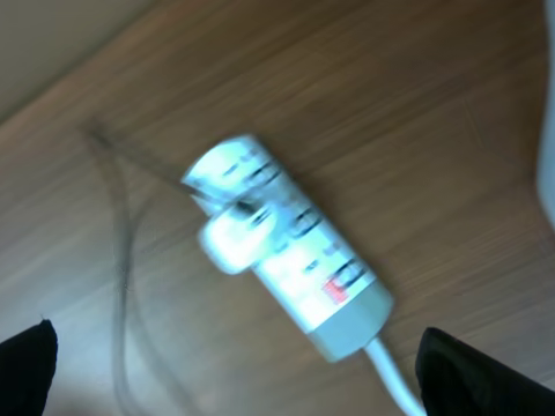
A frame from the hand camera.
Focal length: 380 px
Input: camera to the surface at column 427, row 275 distance pls
Reply in plain English.
Output: From the viewpoint of this photo, the surface at column 427, row 275 is 12.6 in away.
Input: camera to the surface at column 72, row 394 distance pls
Reply in plain English.
Output: From the viewpoint of this photo, the surface at column 72, row 394 is 14.0 in away.
Input: camera to the surface at column 97, row 373 distance pls
Reply in plain English.
Output: From the viewpoint of this photo, the surface at column 97, row 373 is 13.9 in away.
Input: camera to the surface at column 391, row 53 distance pls
Reply in plain English.
Output: From the viewpoint of this photo, the surface at column 391, row 53 is 13.7 in away.
Input: camera to the surface at column 436, row 366 distance pls
Reply in plain English.
Output: From the viewpoint of this photo, the surface at column 436, row 366 is 3.6 in away.
